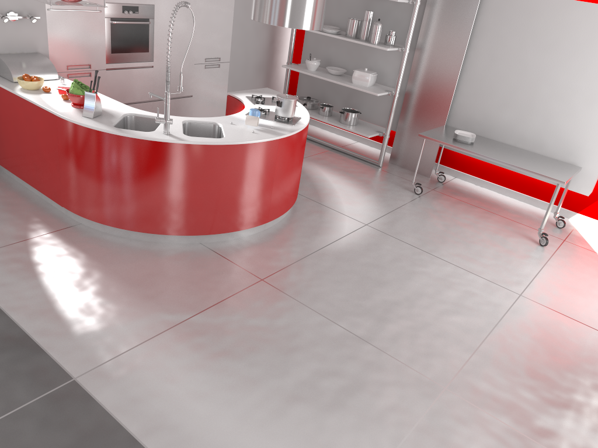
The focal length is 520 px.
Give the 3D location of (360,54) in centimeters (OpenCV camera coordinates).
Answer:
(79, -218, 664)

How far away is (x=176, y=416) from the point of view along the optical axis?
266 centimetres

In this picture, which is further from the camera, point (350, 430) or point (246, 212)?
point (246, 212)

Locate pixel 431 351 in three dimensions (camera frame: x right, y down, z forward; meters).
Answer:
(0.87, 0.84, 3.42)

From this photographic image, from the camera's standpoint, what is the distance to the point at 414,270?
434cm

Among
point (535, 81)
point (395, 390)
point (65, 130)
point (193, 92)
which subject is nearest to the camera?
point (395, 390)

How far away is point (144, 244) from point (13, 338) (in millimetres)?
1289

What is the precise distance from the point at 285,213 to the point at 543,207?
10.5 feet

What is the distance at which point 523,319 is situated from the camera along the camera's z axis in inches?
154

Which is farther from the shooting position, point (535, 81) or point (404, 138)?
point (404, 138)

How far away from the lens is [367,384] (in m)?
3.06

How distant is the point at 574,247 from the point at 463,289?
181 cm

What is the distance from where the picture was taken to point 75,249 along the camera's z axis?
3886 mm

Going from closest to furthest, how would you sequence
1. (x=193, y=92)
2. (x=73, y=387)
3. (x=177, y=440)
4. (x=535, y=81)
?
1. (x=177, y=440)
2. (x=73, y=387)
3. (x=535, y=81)
4. (x=193, y=92)

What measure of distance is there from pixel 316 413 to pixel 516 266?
2.72 m

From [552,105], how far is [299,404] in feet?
14.2

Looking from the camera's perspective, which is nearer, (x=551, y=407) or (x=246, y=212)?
(x=551, y=407)

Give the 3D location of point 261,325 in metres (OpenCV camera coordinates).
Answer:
(-0.25, 0.67, 3.41)

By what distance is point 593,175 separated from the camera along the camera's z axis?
17.6 ft

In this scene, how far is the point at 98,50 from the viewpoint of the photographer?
5254mm

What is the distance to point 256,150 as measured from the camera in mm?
4043

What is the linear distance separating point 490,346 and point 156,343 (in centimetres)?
222

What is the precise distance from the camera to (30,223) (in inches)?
162
